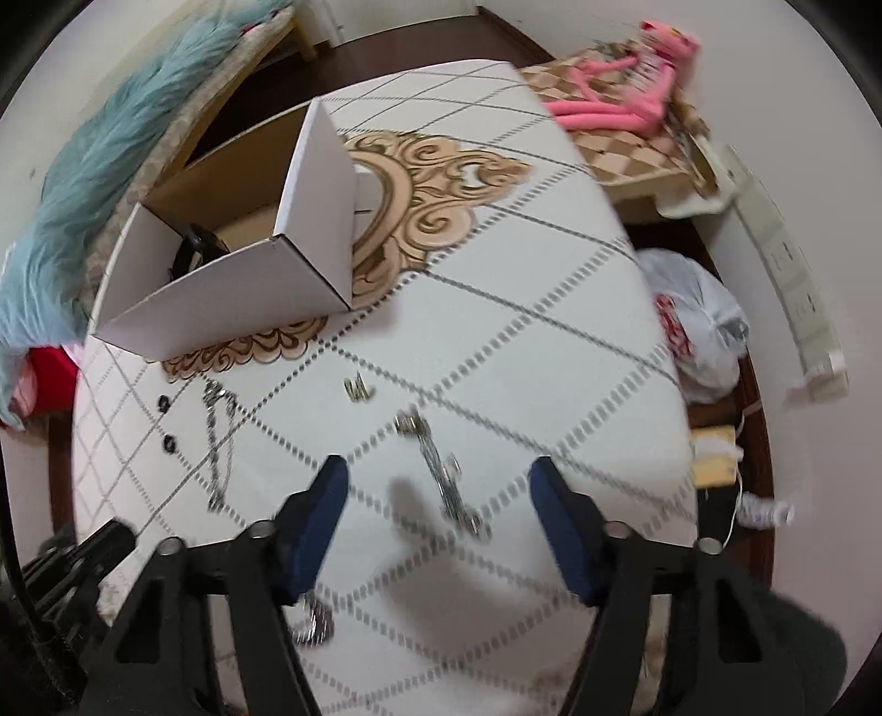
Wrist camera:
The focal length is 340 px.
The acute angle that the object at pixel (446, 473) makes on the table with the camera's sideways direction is 61 deg.
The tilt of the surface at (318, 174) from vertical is 1 deg.
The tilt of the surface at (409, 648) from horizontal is 0 deg.
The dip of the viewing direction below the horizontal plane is 70 deg.
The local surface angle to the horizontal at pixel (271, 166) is 87 deg.
